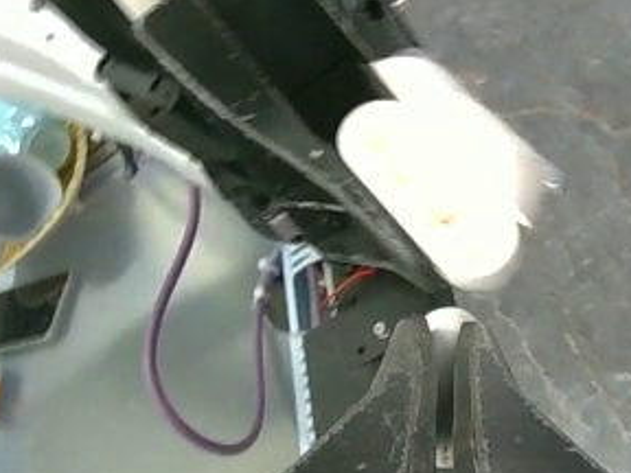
Calculate the distance from the point at <18, 290> to the point at <88, 136>. Report lengths in cm. 17 cm
Calculate the distance from the point at <480, 158> to the point at <618, 471>. Report lengths in cm. 27 cm
Calculate the distance from the point at <277, 325> to the point at <14, 279>. Report lengths in cm. 40 cm
Which one is less deep in the scene, the point at <174, 55> or the point at <88, 136>? the point at <174, 55>
the depth at the point at <618, 471> (cm)? 42 cm
Say the depth of the point at <18, 290>. Report lengths in cm. 90 cm
Of the point at <480, 158> and the point at <14, 279>, which has the smaller depth? the point at <480, 158>
